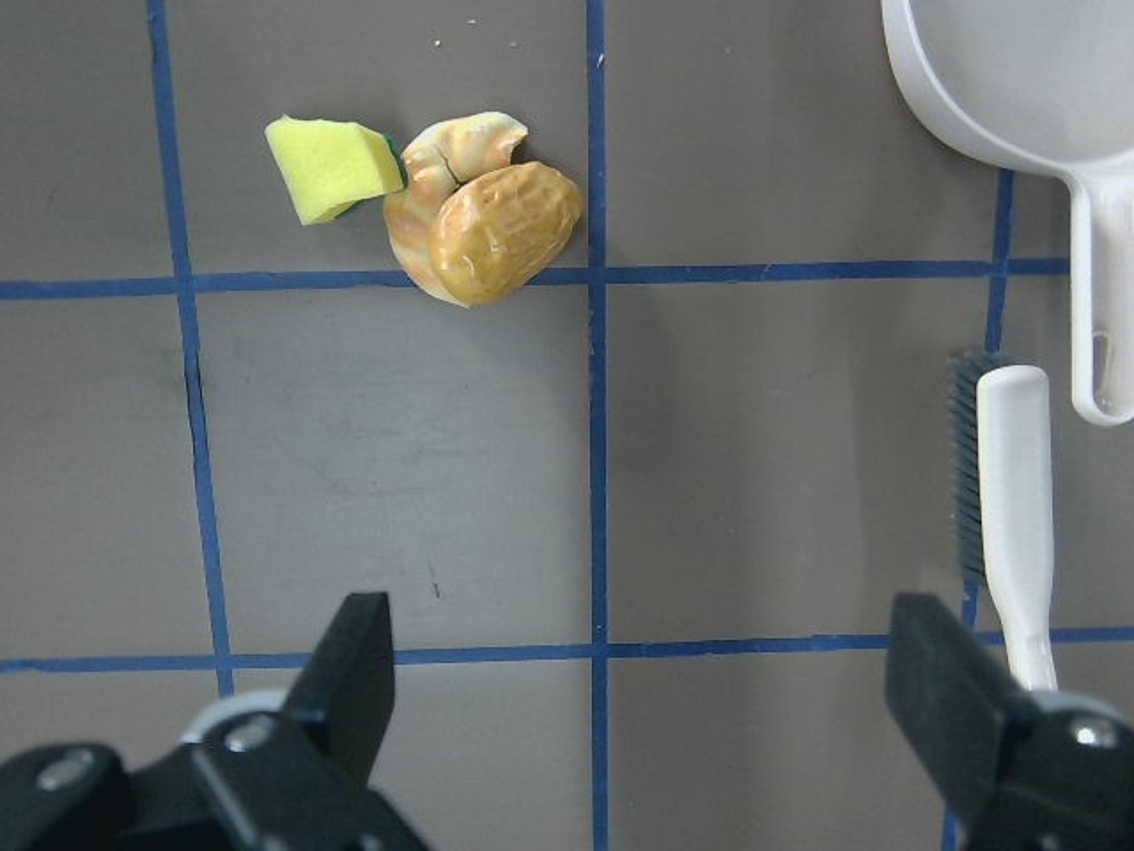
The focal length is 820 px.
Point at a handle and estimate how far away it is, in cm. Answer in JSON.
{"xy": [1014, 417], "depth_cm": 43.6}
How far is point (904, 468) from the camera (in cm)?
49.9
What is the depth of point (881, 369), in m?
0.492
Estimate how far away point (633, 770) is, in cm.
51.4
